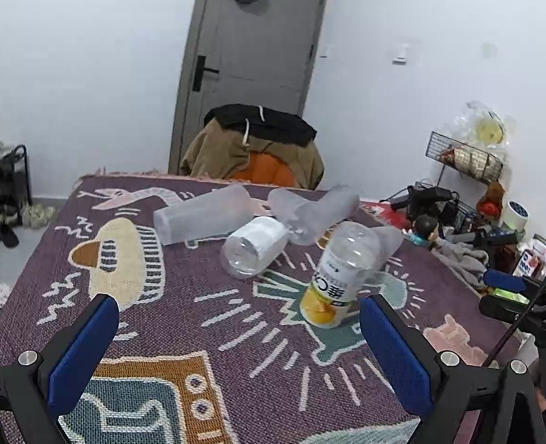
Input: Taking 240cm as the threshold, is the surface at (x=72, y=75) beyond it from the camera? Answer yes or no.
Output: No.
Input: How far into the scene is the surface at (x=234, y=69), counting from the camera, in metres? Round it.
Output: 1.69m.
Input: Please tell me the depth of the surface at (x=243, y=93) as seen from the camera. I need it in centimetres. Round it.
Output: 180cm.
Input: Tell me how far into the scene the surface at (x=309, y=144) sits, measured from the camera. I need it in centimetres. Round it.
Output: 128cm.
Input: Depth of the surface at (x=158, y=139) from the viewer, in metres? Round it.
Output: 1.74m.
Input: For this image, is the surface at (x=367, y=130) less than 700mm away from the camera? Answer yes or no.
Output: No.
